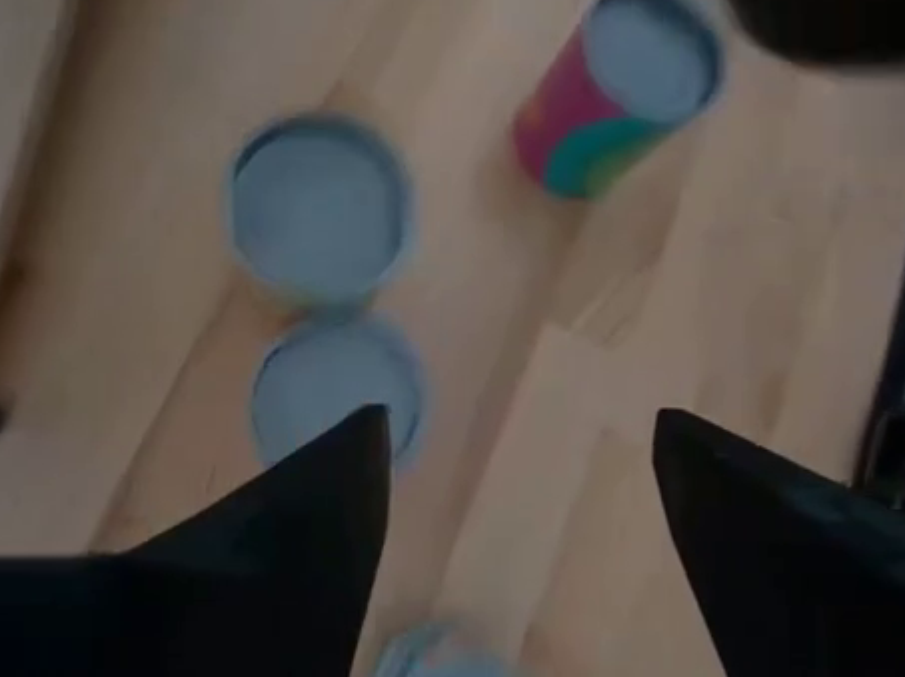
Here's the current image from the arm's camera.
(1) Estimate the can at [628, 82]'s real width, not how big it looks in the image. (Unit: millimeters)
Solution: 56
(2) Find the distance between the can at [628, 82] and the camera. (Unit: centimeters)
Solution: 26.3
